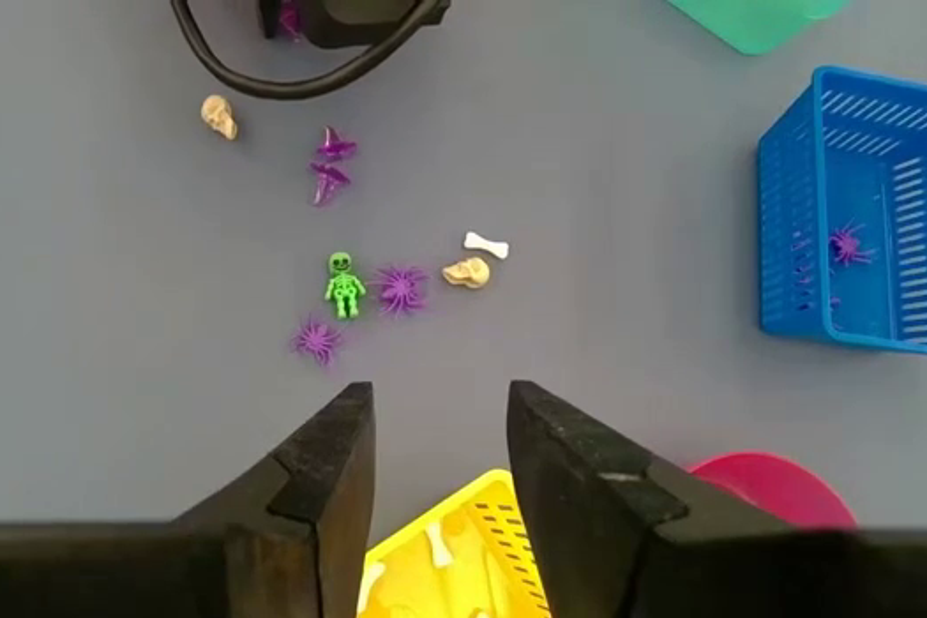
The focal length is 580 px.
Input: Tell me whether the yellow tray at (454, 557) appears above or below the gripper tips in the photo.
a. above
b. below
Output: b
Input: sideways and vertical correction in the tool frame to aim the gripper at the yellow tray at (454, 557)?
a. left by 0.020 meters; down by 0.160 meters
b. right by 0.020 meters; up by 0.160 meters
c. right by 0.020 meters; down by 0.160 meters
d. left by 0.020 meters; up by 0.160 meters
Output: c
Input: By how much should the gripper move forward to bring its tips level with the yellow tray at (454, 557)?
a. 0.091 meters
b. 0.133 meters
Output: b
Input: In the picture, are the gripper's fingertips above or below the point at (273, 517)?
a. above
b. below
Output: a
